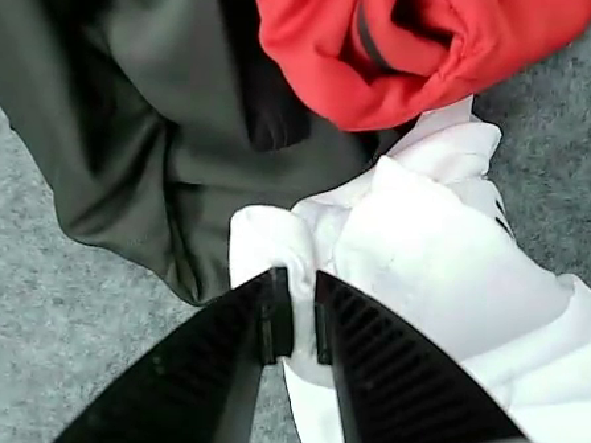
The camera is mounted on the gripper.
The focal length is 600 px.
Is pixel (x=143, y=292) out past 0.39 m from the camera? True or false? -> false
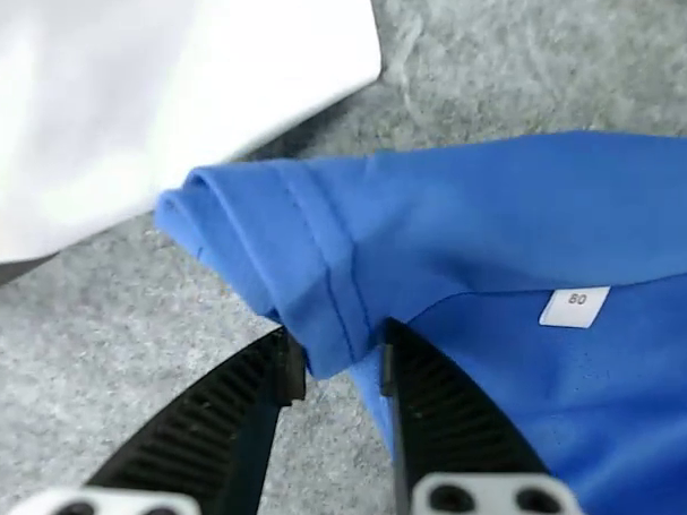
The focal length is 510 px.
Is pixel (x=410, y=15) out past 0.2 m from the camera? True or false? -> false
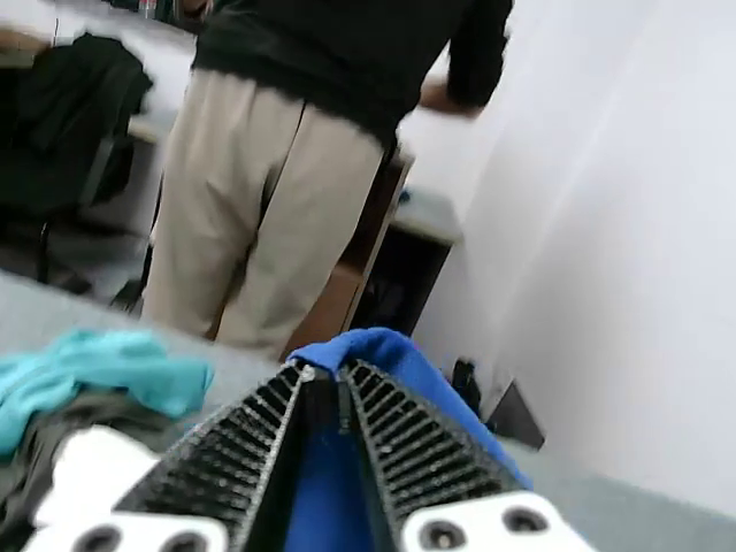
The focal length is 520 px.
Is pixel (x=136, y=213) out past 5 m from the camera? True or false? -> false
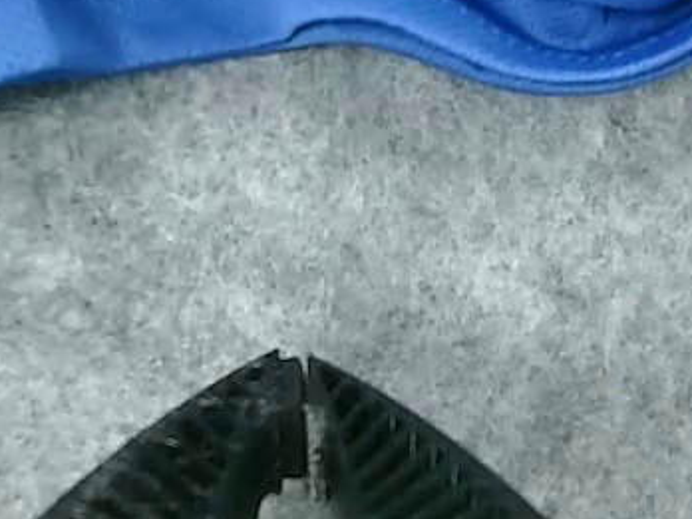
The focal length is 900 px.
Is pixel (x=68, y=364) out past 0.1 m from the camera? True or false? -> true
